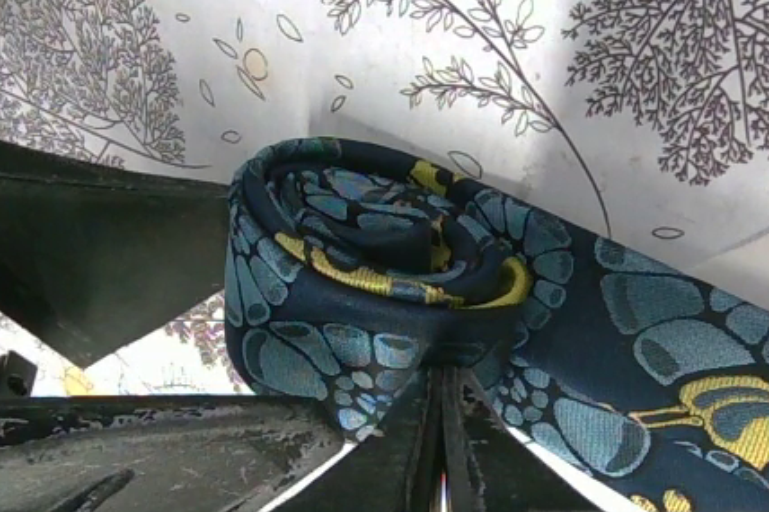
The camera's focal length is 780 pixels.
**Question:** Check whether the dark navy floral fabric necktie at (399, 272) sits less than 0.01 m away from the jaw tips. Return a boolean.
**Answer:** false

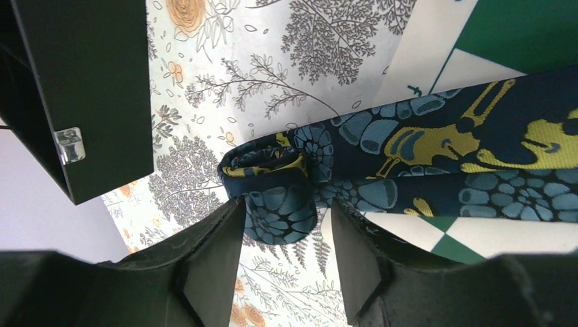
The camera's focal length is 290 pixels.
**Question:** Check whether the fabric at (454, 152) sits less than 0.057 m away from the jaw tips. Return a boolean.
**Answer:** false

